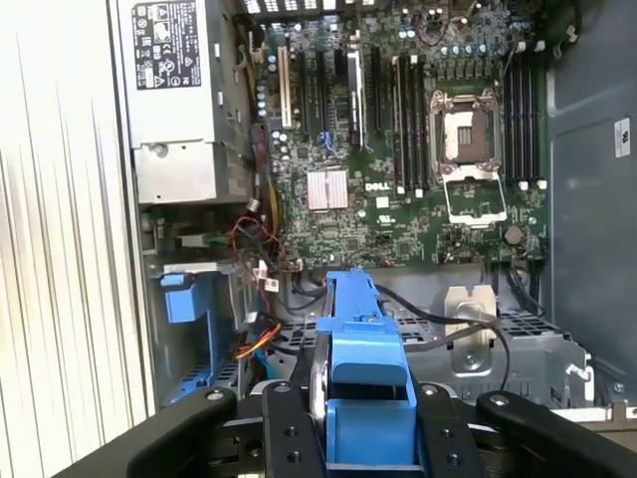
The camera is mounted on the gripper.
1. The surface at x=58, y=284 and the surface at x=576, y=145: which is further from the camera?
the surface at x=576, y=145
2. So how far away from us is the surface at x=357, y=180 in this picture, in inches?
17.6 inches
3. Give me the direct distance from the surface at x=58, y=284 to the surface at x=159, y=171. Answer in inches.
5.0 inches
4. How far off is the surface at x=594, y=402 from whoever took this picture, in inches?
13.2 inches
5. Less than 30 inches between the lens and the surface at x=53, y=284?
yes
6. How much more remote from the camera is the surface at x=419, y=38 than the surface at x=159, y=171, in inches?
4.6 inches
